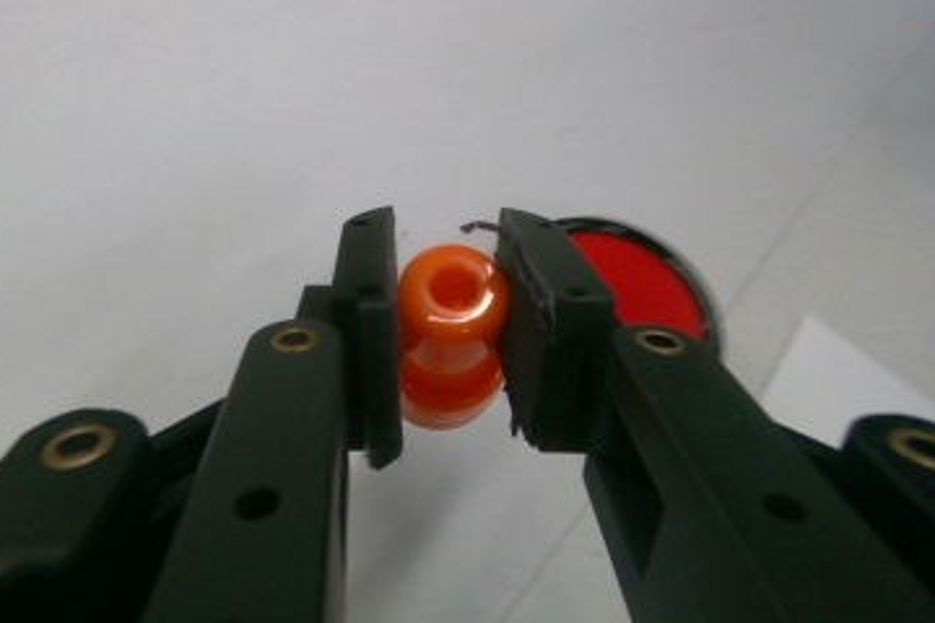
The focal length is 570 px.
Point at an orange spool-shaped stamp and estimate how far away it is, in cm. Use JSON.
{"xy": [455, 297], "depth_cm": 10.5}
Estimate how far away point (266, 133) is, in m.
0.20
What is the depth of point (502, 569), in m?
0.13
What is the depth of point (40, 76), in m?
0.20
